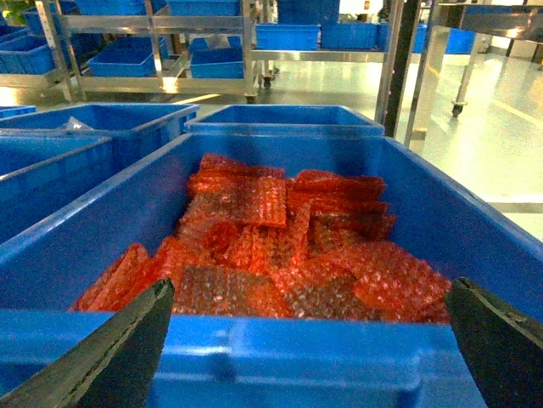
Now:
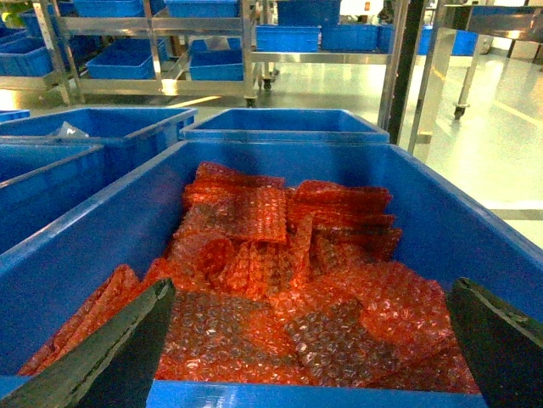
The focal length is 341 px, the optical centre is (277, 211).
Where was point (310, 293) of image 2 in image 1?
[307, 269]
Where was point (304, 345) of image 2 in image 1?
[302, 311]
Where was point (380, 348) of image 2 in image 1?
[370, 313]
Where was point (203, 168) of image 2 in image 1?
[206, 159]
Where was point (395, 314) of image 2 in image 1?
[385, 285]
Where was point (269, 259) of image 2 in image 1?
[270, 242]
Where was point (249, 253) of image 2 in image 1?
[252, 236]
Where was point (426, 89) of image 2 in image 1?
[421, 86]
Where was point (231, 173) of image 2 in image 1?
[233, 164]
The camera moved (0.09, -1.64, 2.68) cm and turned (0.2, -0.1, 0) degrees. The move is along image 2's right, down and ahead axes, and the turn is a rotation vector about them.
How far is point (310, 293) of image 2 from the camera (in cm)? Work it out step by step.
In image 1: (307, 269)
Lens distortion: small
Without the rotation = (307, 269) rotated by (-0.2, 0.1, 0) degrees = (308, 270)
Shift in y = 270 - 293 = -23 px
Pixels from centre = 270 - 211 = 59 px
Depth = (focal length × move down - pixels from centre × move ahead) / shift = (341 × (-1.64) - 59 × 2.68) / (-23) = (-559.24 - 158.12) / (-23) = -717.36 / (-23) = 31.2 cm
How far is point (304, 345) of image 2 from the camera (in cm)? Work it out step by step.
In image 1: (302, 311)
Lens distortion: small
Without the rotation = (302, 311) rotated by (-0.2, 0.1, 0) degrees = (303, 312)
Shift in y = 312 - 345 = -33 px
Pixels from centre = 312 - 211 = 101 px
Depth = (focal length × move down - pixels from centre × move ahead) / shift = (341 × (-1.64) - 101 × 2.68) / (-33) = (-559.24 - 270.68) / (-33) = -829.92 / (-33) = 25.1 cm
